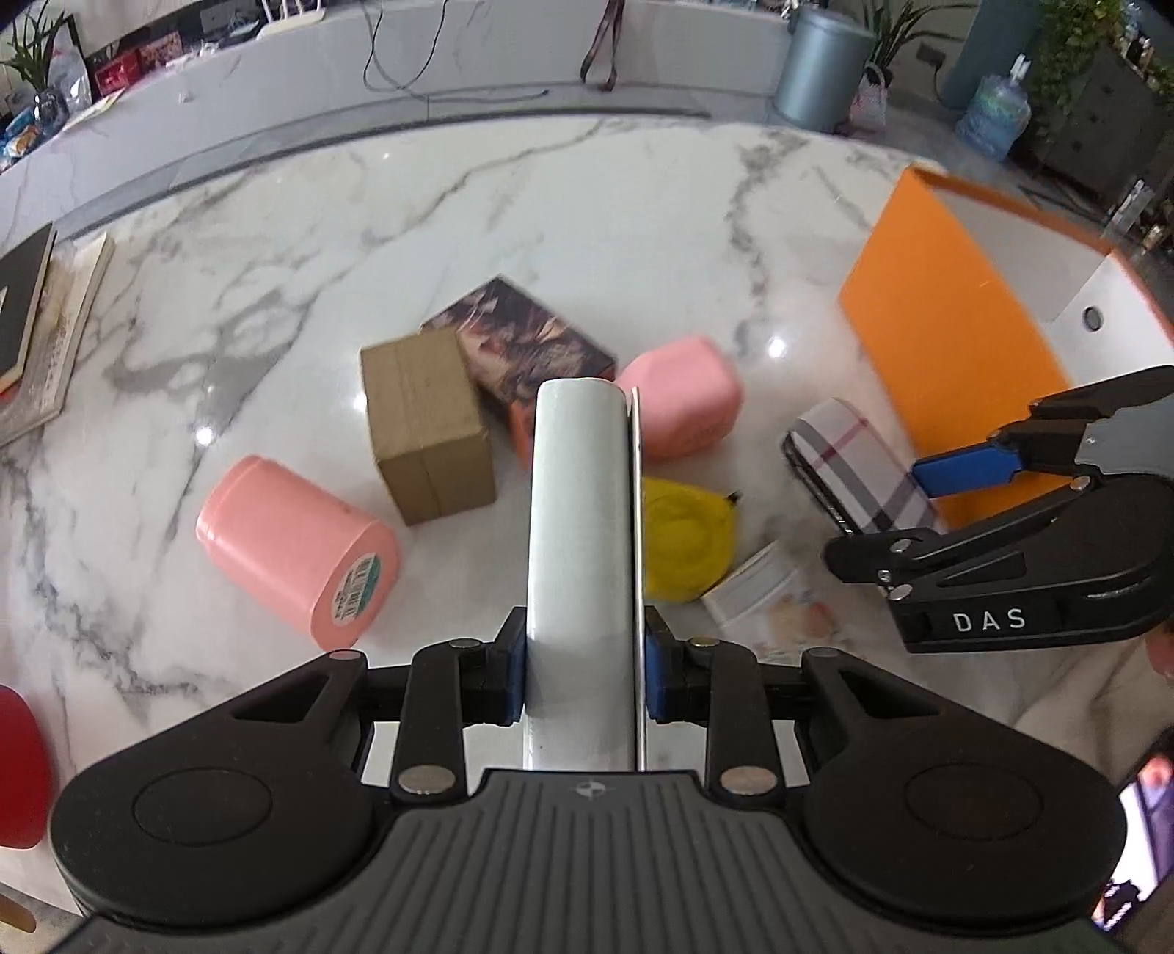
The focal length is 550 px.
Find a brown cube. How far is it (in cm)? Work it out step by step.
Location: (430, 439)
Opposite edges: (371, 442), (479, 411)
Apparent size = sqrt((479 - 371)^2 + (442 - 411)^2) = 112 px
Real size ≈ 4.2 cm
Distance from the camera = focal length * real size / apparent size = 550 * 4.2 / 112 = 20.6 cm
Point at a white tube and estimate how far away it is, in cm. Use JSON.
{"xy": [580, 704], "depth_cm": 12.2}
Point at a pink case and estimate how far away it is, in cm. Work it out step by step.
Location: (690, 392)
Opposite edges: (663, 345), (704, 448)
Apparent size = sqrt((704 - 663)^2 + (448 - 345)^2) = 111 px
Real size ≈ 5.1 cm
Distance from the camera = focal length * real size / apparent size = 550 * 5.1 / 111 = 25.3 cm
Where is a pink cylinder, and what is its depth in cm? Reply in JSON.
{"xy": [320, 561], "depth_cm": 17.5}
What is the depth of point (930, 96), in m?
1.63
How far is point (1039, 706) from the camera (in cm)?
21.5
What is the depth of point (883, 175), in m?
0.45
